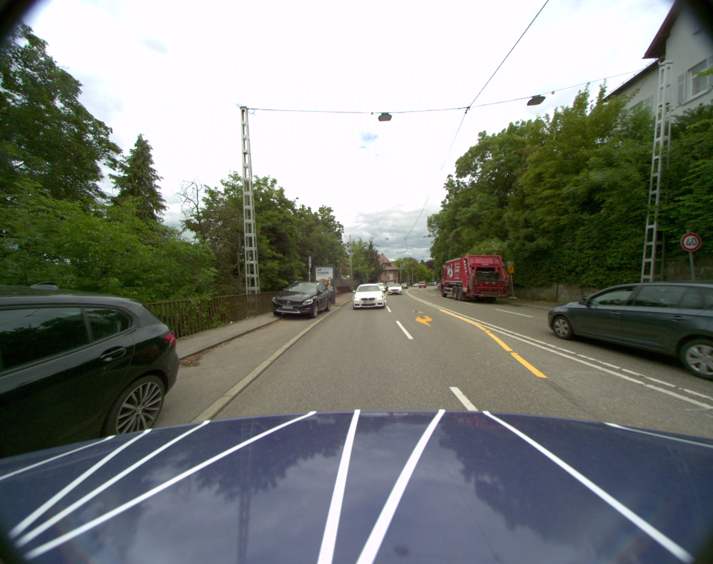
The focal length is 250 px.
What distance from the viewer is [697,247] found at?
8211 millimetres

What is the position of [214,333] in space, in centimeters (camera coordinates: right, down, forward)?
(-428, 145, 749)

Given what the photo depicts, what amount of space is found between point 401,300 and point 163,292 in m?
16.1

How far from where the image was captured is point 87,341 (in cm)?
213

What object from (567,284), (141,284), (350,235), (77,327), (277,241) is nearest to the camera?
(77,327)

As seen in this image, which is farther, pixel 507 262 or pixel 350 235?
pixel 350 235

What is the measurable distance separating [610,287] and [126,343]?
16.8 metres

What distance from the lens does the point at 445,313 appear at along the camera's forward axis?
12.1m

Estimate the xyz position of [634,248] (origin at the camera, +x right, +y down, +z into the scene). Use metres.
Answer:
(11.19, -1.48, 10.12)

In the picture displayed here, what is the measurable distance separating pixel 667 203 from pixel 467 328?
943 centimetres

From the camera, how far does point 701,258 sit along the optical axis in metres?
8.46

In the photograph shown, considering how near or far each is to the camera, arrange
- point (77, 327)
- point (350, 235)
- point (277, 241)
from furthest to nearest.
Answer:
point (350, 235) > point (277, 241) > point (77, 327)

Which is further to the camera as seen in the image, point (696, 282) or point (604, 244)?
point (604, 244)

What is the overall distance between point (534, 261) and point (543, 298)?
2467 millimetres

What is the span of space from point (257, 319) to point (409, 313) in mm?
7137

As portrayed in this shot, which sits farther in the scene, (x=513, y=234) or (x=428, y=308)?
(x=513, y=234)

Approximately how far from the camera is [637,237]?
10194 millimetres

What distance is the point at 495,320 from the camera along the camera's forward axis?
10117 mm

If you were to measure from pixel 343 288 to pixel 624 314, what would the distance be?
29232 millimetres

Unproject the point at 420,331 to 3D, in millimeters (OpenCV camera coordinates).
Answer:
(2003, 1507, 8049)

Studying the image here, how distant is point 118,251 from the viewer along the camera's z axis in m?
7.39

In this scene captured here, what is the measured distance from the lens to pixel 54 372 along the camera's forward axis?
2058 mm

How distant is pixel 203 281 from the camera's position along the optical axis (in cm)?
980
